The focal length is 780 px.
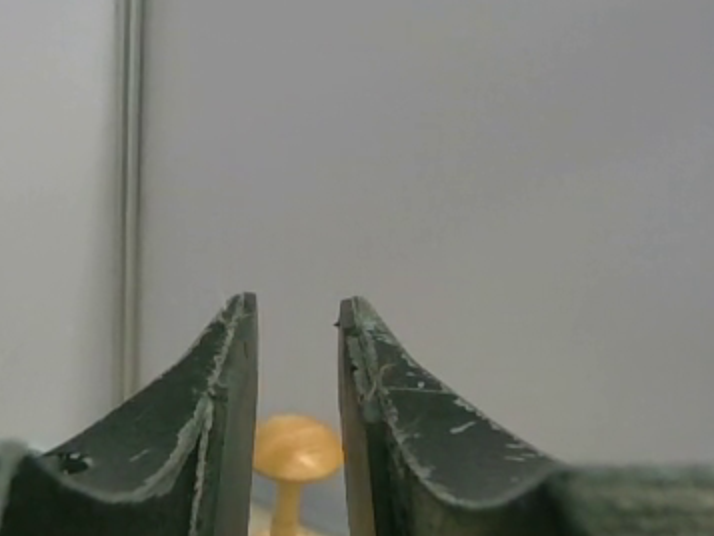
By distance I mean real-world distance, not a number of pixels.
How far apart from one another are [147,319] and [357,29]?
542 mm

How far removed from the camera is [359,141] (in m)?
0.951

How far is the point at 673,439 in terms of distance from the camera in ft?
3.005

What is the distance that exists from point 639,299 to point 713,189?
0.141m

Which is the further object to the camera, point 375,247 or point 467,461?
point 375,247

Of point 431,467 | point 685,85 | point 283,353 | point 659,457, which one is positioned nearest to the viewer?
point 431,467

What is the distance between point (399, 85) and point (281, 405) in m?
0.481

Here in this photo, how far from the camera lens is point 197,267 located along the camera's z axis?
1.099 metres

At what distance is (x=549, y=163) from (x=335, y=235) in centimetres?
28.1

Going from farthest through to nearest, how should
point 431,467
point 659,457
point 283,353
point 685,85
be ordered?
point 283,353
point 659,457
point 685,85
point 431,467

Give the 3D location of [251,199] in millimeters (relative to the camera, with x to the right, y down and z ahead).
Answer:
(-142, -93, 1033)

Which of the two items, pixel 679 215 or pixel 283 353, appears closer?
pixel 679 215

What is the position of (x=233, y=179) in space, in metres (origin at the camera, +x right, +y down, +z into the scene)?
(-0.167, -0.120, 1.033)

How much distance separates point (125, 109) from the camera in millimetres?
1058

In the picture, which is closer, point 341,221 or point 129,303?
point 341,221

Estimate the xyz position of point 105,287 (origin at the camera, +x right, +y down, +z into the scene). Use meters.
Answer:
(-0.372, 0.028, 1.130)

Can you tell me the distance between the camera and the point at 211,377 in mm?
102

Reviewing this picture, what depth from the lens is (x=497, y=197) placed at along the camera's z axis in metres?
0.908

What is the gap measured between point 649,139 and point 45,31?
69.4cm

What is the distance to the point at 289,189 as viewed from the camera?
1007 mm

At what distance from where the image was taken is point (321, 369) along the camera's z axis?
1.070m

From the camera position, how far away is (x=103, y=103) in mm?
1018

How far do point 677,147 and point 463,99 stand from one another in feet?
0.751
